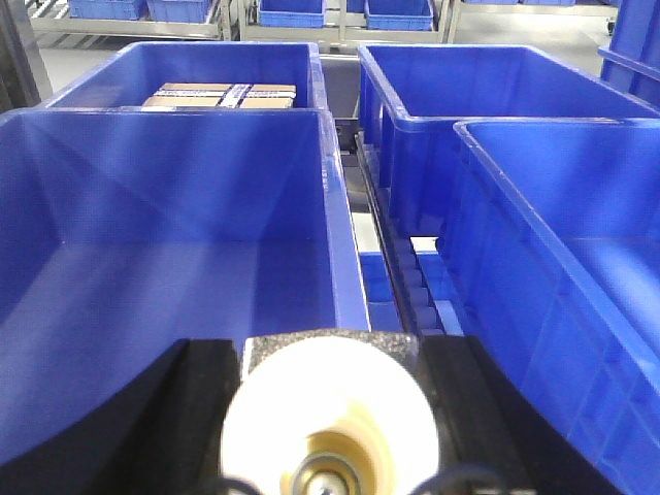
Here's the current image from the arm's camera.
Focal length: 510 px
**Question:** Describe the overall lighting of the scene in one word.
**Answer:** Bright

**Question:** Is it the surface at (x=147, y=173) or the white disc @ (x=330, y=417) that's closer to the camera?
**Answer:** The white disc @ (x=330, y=417)

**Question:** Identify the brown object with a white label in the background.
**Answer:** It is a cardboard box.

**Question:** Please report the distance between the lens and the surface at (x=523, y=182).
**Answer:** 623 millimeters

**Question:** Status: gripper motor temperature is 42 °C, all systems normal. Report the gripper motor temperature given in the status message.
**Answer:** The gripper motor temperature is 42 °C.

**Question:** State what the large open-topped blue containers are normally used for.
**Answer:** They are normally used for storing and carrying items.

